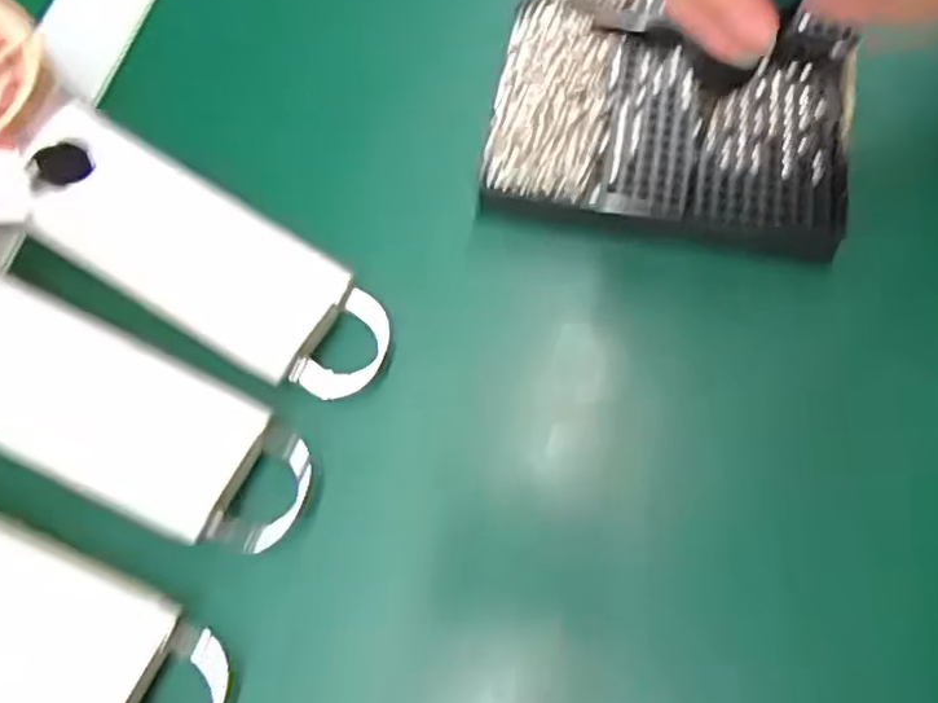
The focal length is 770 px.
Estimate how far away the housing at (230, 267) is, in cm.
25.8
